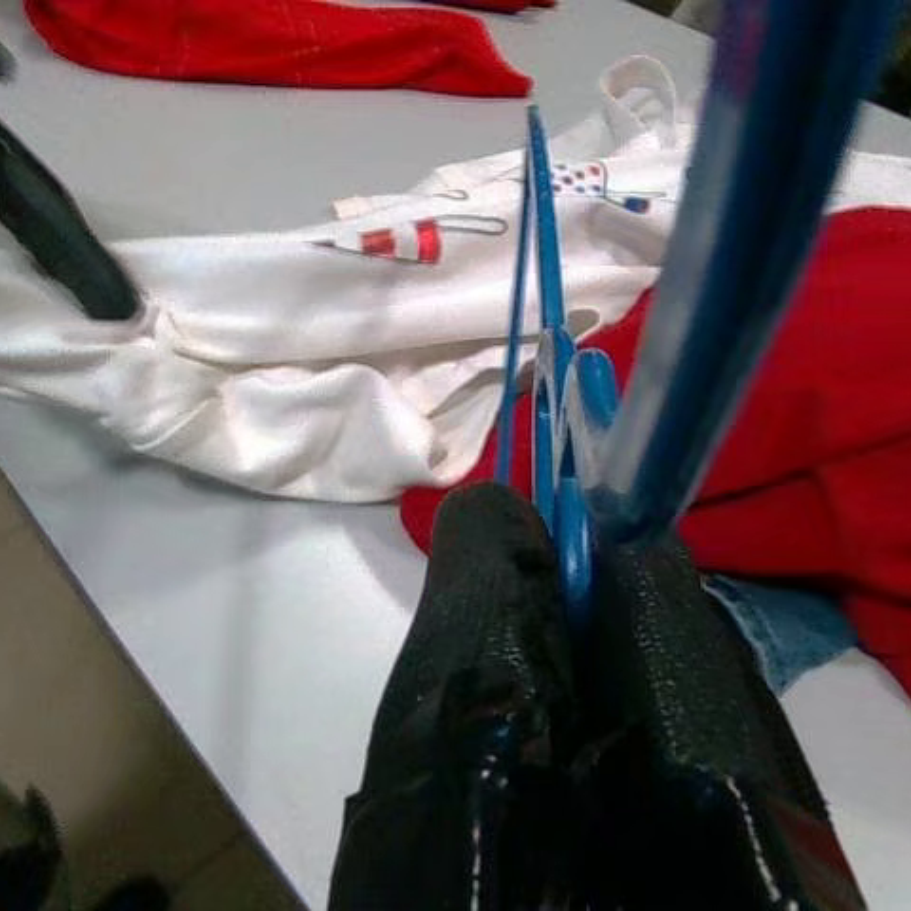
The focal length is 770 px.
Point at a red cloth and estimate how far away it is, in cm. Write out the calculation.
Location: (268, 42)
Edge pixels: (37, 29), (497, 53)
Size in pixels = √((497 − 37)² + (53 − 29)²) = 461 px
Physical size ≈ 30.7 cm
Depth = focal length × physical size ÷ size in pixels = 770 × 30.7 ÷ 461 = 51.3 cm
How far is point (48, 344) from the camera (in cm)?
23.2
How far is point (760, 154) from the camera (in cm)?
4.3
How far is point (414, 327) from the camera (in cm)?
29.3
